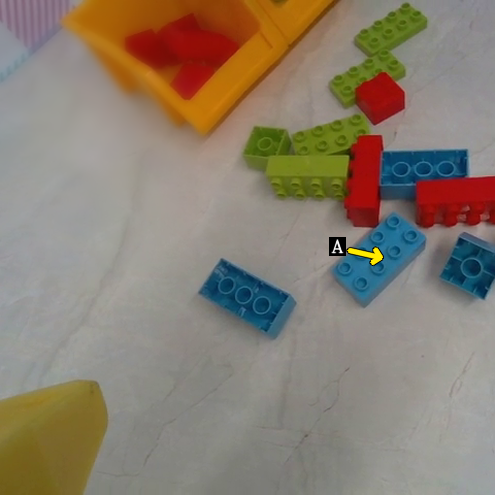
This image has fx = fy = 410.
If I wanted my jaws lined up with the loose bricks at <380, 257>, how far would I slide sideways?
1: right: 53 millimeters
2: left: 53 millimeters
1
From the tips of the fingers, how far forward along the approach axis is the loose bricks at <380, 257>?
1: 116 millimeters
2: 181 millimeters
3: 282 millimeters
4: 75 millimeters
2
